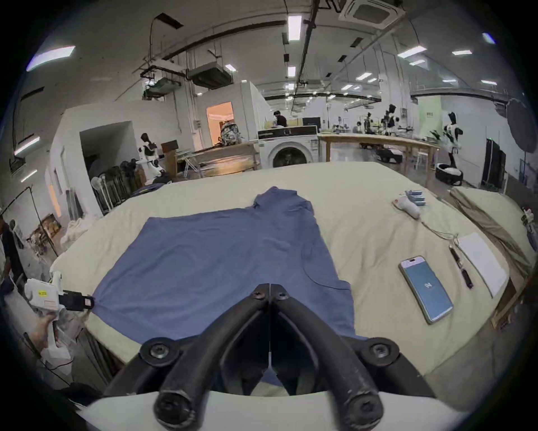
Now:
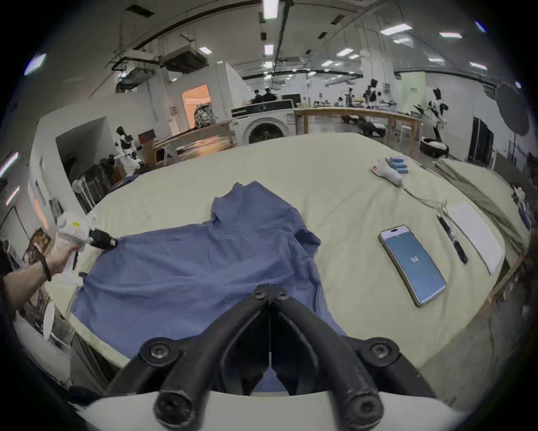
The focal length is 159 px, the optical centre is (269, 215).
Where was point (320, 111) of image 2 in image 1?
[341, 138]
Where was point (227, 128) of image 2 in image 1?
[252, 149]
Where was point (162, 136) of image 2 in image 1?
[185, 148]
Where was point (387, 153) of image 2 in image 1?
[407, 186]
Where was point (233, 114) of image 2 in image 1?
[259, 135]
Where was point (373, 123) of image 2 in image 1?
[391, 149]
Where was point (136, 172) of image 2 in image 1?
[157, 180]
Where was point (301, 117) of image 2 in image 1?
[324, 143]
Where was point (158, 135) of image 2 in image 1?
[181, 146]
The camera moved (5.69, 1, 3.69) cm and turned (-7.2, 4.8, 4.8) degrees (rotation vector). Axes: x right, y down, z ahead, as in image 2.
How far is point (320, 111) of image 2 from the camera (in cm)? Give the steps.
In image 1: (341, 138)
Lens distortion: too large to triangulate
Depth ≈ 127.3 cm
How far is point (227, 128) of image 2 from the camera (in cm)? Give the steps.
In image 1: (252, 149)
Lens distortion: too large to triangulate
Depth ≈ 145.0 cm
